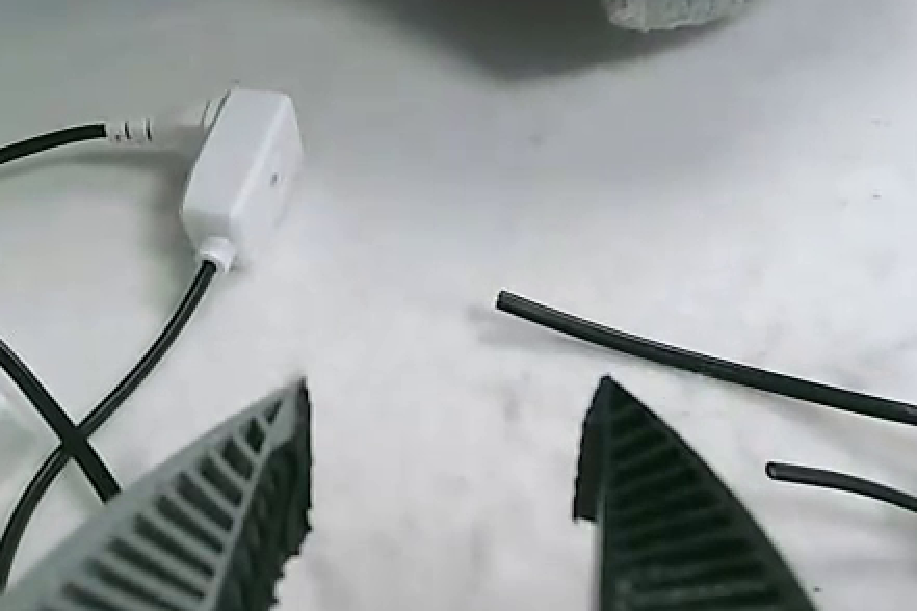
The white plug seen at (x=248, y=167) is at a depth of 24.9 cm.
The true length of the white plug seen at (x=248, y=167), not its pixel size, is 4.9 cm.
